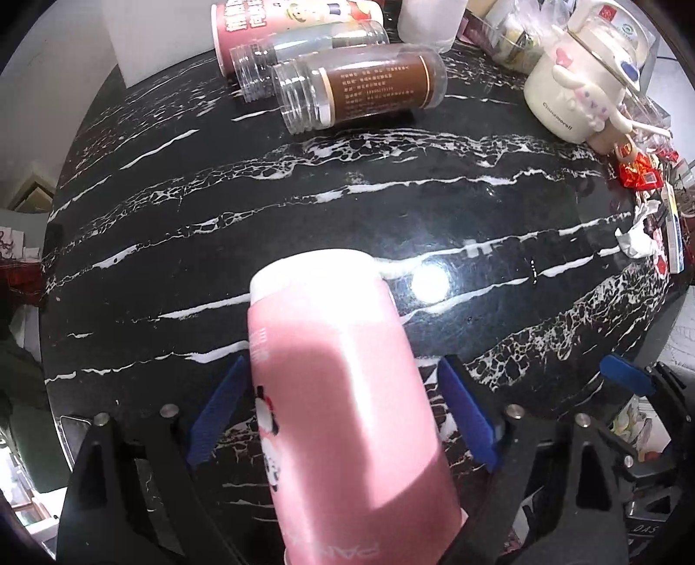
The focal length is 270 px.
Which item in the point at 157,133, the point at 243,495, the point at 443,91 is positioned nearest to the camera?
the point at 243,495

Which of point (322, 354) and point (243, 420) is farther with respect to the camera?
point (243, 420)

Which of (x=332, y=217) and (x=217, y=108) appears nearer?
(x=332, y=217)

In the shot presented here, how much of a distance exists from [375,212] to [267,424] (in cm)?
13.6

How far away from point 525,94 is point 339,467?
363 mm

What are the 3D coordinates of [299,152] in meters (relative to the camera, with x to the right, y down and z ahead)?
(-0.031, -0.091, 0.178)

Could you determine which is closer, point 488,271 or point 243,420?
point 243,420

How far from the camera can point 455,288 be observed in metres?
0.158

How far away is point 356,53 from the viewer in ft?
0.432

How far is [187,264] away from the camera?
157mm

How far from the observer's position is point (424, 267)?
0.160m

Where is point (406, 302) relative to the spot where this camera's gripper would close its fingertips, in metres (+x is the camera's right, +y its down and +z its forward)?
(0.038, -0.020, 0.025)

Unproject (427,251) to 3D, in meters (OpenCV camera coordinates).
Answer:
(0.053, -0.017, 0.163)

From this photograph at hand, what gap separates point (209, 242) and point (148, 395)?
0.117m

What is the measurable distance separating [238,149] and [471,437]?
0.227m

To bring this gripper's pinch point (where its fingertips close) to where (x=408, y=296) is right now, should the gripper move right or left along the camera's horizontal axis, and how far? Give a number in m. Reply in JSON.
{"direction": "right", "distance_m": 0.039}

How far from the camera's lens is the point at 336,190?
171 millimetres

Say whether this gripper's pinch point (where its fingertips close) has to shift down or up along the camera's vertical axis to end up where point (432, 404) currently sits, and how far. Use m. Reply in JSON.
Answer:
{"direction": "down", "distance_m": 0.041}

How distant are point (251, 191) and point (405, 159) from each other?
113 mm

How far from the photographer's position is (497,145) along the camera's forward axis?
18.8 cm

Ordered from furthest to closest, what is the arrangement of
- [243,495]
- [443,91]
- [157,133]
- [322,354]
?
1. [157,133]
2. [443,91]
3. [243,495]
4. [322,354]

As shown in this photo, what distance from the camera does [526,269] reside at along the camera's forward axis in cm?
16.2

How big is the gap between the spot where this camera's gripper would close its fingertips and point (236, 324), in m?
0.067

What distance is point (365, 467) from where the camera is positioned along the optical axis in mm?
69

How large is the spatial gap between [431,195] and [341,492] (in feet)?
0.579

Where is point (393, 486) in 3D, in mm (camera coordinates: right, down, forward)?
(16, 66, 65)

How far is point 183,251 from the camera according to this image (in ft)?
0.522
